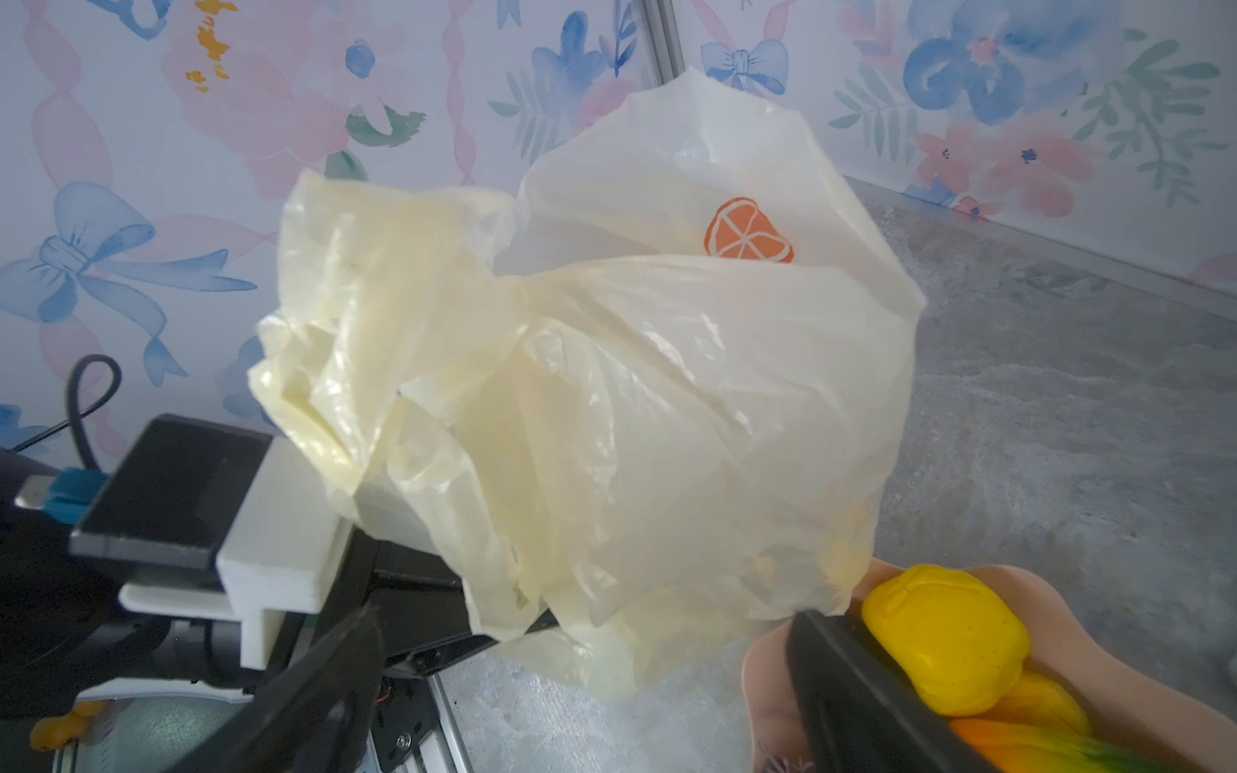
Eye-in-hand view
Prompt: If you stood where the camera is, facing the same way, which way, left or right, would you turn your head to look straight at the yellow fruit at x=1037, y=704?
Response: right

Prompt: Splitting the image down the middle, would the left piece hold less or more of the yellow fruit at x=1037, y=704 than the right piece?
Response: less

